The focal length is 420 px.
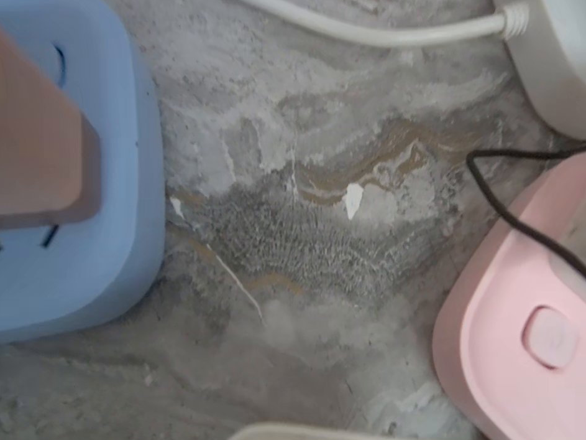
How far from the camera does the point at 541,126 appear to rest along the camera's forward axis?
0.16 meters

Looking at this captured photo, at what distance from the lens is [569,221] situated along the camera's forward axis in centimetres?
11.9

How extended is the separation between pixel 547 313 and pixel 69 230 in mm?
136

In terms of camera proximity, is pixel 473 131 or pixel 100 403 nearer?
pixel 100 403

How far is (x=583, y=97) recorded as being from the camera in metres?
0.14

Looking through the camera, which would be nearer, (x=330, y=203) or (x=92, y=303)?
(x=92, y=303)

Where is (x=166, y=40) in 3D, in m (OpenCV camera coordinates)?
(-0.045, -0.063, 0.173)

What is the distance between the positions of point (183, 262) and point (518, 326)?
0.11 metres

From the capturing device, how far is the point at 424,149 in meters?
0.16

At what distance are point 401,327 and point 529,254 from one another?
0.05 meters

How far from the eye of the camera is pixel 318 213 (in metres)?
0.15

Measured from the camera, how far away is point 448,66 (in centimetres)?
17.0

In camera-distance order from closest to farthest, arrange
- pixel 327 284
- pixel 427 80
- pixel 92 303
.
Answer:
pixel 92 303
pixel 327 284
pixel 427 80

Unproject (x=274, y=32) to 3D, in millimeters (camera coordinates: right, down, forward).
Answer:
(-6, -69, 174)

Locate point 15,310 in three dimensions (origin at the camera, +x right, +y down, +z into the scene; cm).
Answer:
(-6.8, 2.2, 11.9)

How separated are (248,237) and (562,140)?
5.27 inches

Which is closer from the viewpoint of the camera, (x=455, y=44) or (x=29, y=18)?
(x=29, y=18)

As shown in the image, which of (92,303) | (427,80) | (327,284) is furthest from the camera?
(427,80)

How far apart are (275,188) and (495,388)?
0.317 ft

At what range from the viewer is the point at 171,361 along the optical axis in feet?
0.47

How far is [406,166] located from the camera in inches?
6.27

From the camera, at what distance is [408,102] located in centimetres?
16.6

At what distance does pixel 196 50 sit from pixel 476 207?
122 mm
